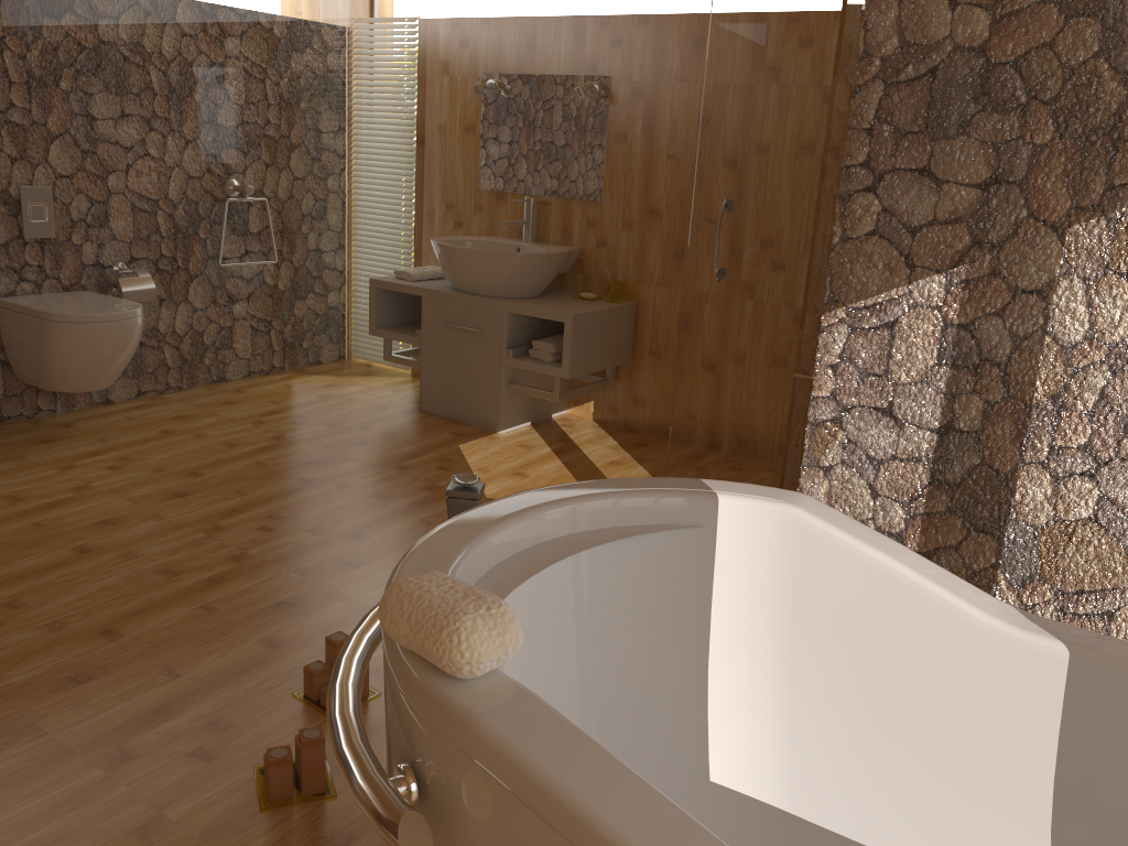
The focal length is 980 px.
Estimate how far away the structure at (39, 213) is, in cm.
382.6
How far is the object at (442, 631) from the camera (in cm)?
104.0
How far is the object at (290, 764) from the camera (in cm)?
188.1
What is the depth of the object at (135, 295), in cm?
413.9
